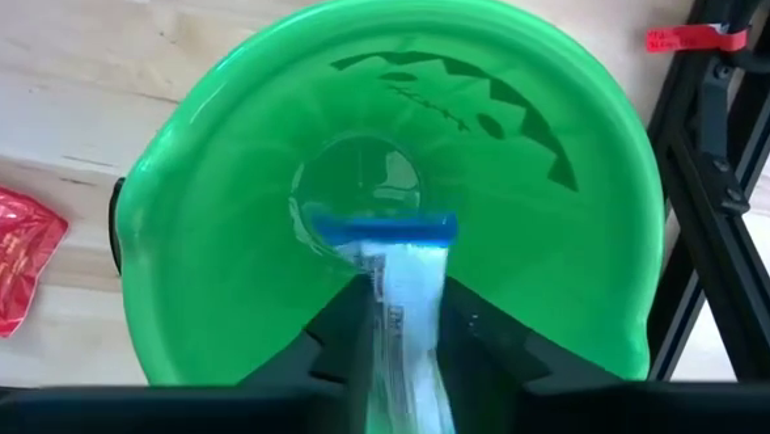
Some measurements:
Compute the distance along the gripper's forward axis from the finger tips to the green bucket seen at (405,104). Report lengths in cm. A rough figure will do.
About 9 cm
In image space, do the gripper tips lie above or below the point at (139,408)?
Above
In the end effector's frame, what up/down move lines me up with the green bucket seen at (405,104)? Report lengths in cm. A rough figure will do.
Up 4 cm
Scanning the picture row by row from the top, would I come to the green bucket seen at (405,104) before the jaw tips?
Yes
